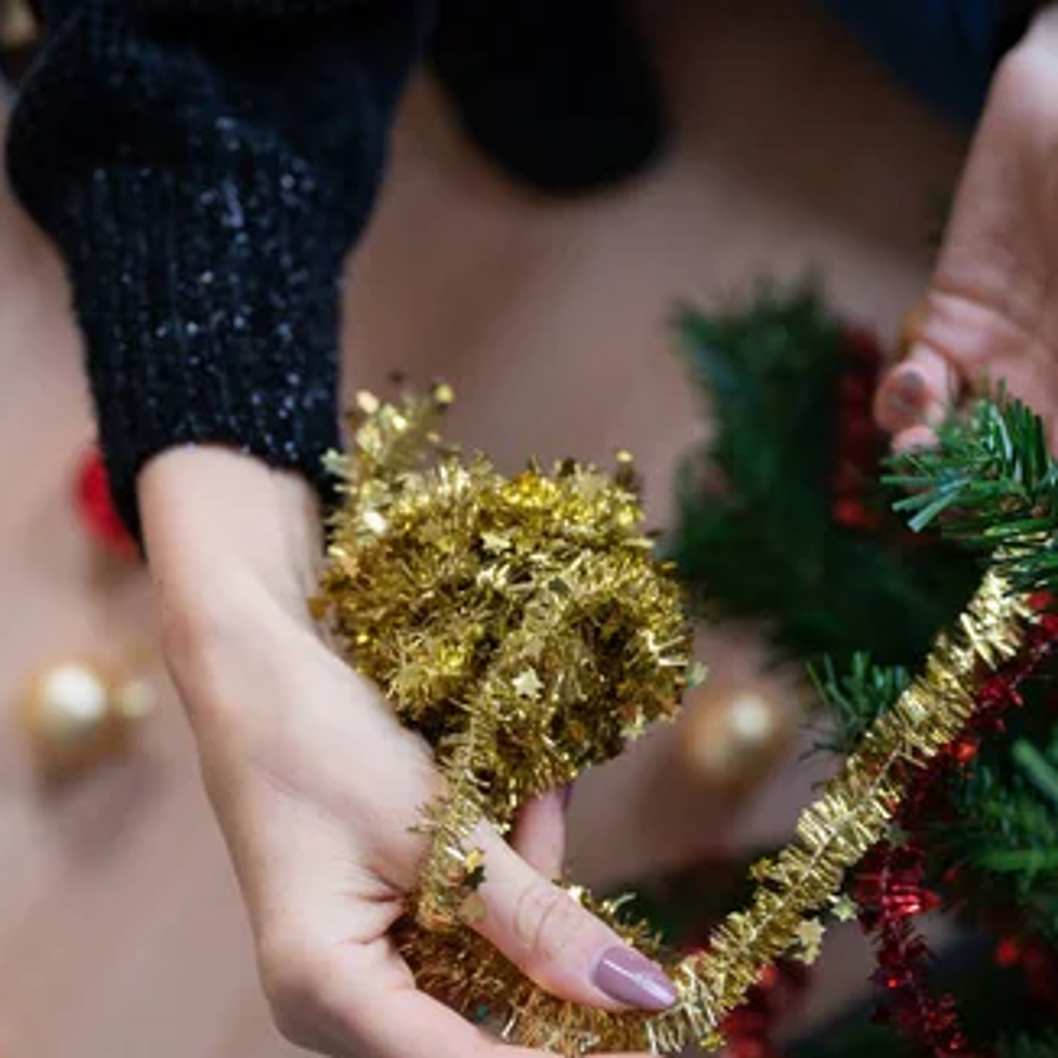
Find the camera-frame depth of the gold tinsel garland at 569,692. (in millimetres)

661 mm

